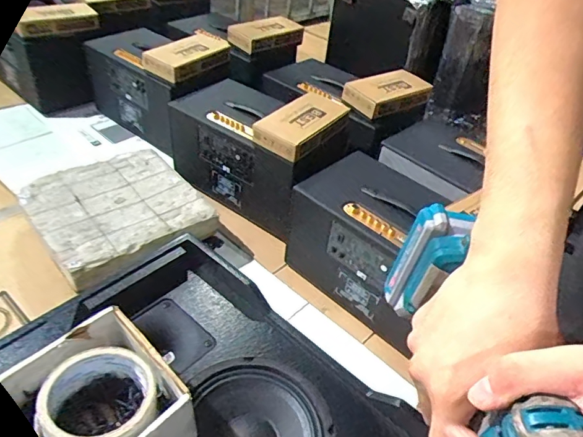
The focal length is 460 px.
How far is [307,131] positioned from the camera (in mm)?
1169

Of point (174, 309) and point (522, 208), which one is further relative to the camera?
point (174, 309)

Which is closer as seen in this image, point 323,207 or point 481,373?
point 481,373

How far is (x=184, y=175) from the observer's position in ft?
4.363

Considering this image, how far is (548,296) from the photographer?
0.859 feet

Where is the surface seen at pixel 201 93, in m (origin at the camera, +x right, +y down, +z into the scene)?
(-0.261, -0.364, 1.327)

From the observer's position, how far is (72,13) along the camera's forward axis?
1412mm

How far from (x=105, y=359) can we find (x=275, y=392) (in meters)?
0.173

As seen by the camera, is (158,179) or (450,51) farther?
(450,51)

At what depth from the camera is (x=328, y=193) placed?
1.065 meters

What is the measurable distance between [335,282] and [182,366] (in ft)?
2.392

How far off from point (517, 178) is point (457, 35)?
1.415 meters

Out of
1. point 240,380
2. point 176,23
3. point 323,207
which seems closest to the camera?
point 240,380

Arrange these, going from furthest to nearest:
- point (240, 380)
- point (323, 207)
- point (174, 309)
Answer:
1. point (323, 207)
2. point (174, 309)
3. point (240, 380)

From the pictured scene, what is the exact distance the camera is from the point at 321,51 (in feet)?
6.148

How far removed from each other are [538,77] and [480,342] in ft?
0.514

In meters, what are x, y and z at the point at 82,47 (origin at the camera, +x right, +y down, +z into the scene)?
(-0.678, -0.552, 1.480)

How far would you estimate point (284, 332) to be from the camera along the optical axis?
52.3 centimetres

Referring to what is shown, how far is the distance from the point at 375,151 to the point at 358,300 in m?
0.486

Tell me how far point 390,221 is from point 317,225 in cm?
16.8

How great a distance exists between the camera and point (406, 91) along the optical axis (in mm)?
1459

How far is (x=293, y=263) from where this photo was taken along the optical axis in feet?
4.162

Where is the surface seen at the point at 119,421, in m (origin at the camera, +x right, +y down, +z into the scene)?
(-0.150, 0.177, 0.398)
